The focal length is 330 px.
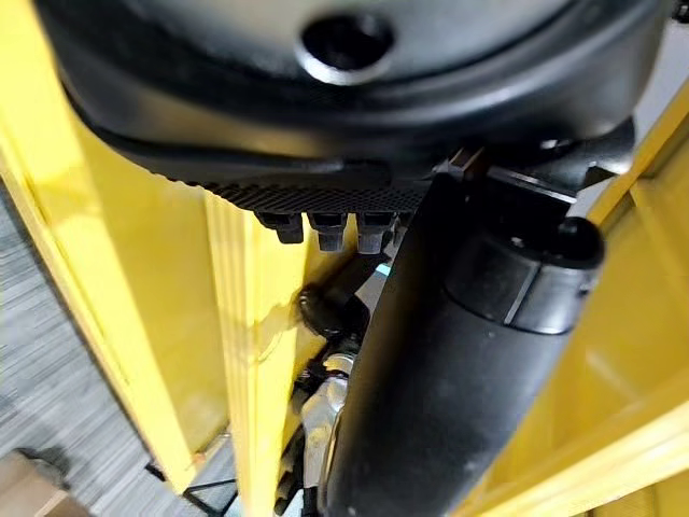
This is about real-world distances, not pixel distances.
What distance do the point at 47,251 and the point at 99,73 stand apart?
703 millimetres

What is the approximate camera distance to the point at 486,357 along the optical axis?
6.1 centimetres

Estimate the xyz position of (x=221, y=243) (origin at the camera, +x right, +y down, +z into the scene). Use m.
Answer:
(-0.151, -0.030, 0.357)

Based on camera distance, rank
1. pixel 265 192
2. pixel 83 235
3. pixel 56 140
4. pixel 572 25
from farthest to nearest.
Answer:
pixel 83 235 → pixel 56 140 → pixel 265 192 → pixel 572 25

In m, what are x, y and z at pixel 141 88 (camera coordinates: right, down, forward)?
(-0.034, -0.029, 0.051)

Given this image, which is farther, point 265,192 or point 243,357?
point 243,357

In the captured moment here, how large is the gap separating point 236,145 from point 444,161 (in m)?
0.039

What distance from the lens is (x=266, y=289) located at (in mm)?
407

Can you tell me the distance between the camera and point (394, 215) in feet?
0.414

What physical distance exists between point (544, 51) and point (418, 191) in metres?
0.039

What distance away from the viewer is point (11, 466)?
2.538 feet

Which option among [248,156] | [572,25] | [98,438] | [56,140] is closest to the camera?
[572,25]

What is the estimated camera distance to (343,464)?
90 mm

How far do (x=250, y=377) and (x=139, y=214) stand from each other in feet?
1.330

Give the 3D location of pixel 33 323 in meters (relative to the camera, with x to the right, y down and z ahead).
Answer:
(-0.740, 0.119, 0.737)

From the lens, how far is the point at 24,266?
676 mm

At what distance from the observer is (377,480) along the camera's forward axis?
0.271 feet

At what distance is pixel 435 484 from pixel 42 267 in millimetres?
956

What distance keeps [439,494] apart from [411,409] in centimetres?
2.6

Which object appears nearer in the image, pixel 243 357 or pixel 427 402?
pixel 427 402

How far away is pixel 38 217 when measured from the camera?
498mm

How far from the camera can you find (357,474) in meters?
0.086

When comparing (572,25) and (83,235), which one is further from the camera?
(83,235)
